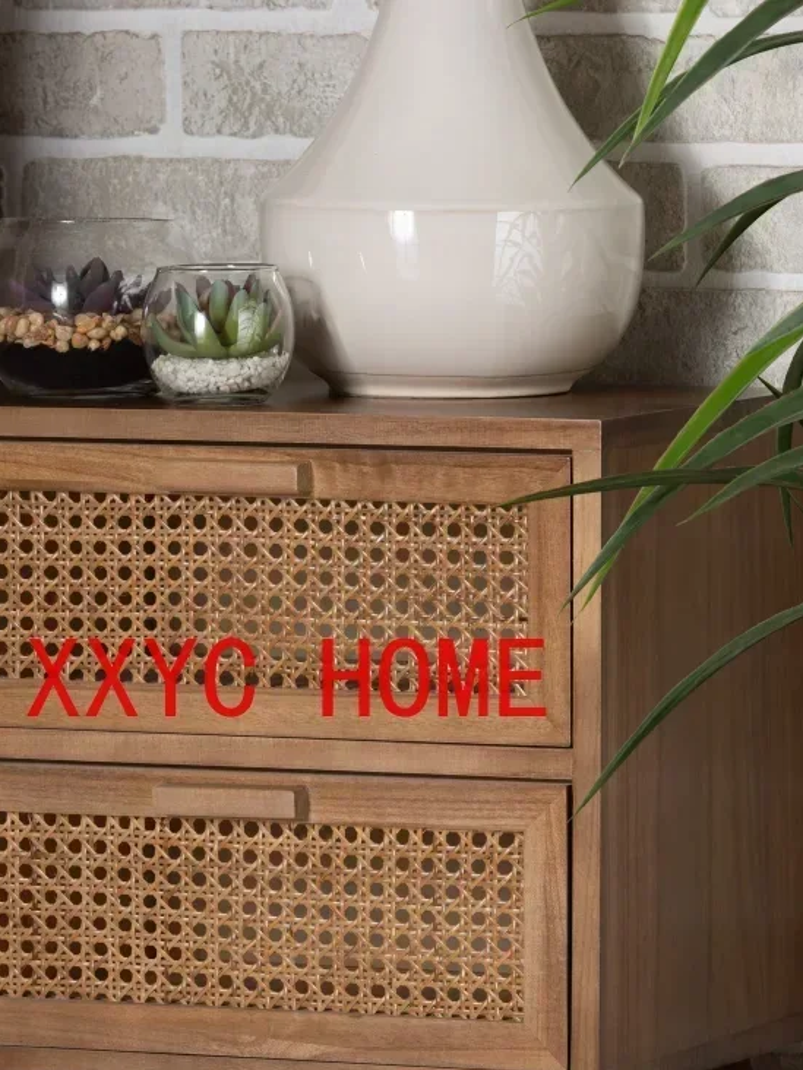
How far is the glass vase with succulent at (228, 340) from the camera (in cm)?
329.8
